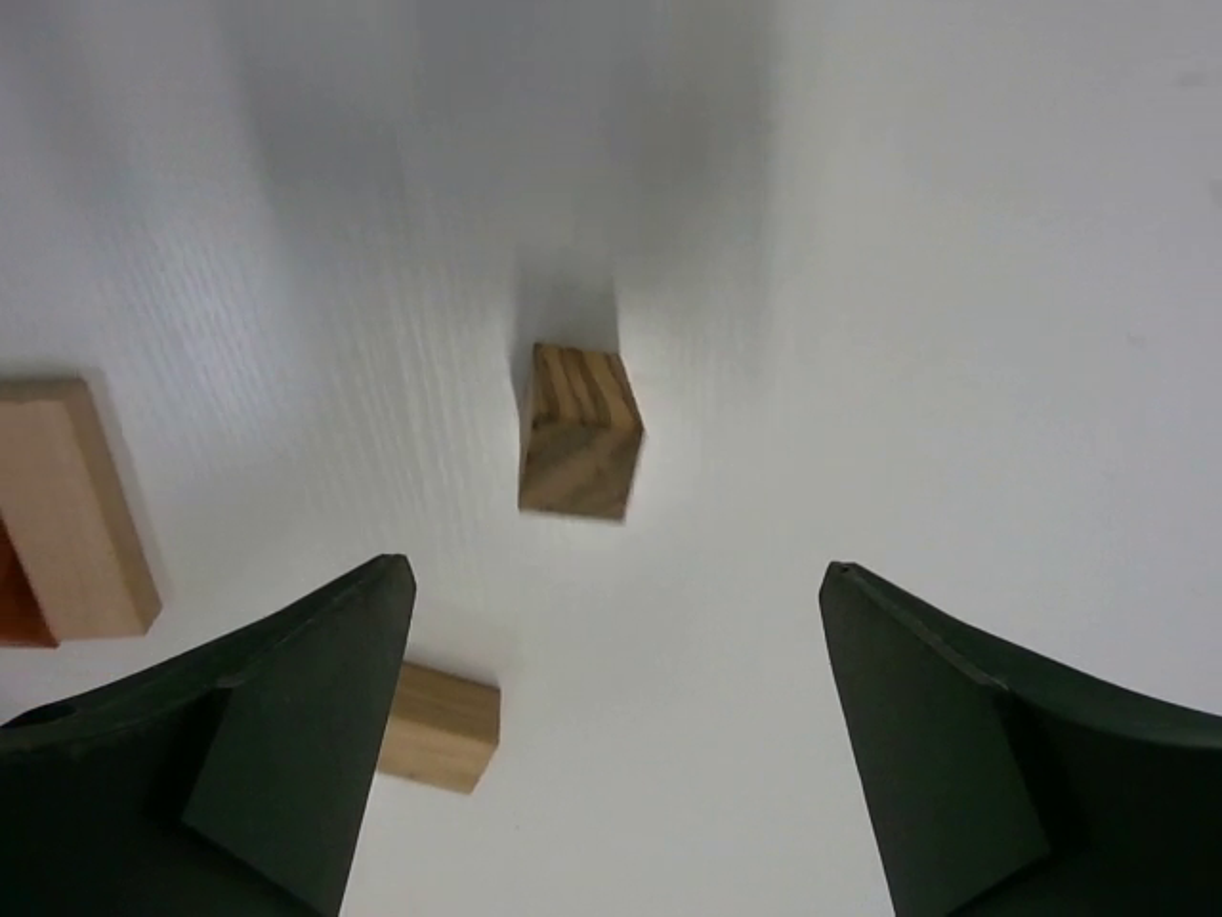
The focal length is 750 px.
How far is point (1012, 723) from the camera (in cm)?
7.6
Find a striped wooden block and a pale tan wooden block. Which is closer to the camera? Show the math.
Striped wooden block: at (583, 430), depth ≈ 19.4 cm
Pale tan wooden block: at (443, 730), depth ≈ 27.8 cm
Compare the depths: 19.4 < 27.8
Closer: striped wooden block
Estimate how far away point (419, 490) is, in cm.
26.1
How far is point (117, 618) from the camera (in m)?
0.254
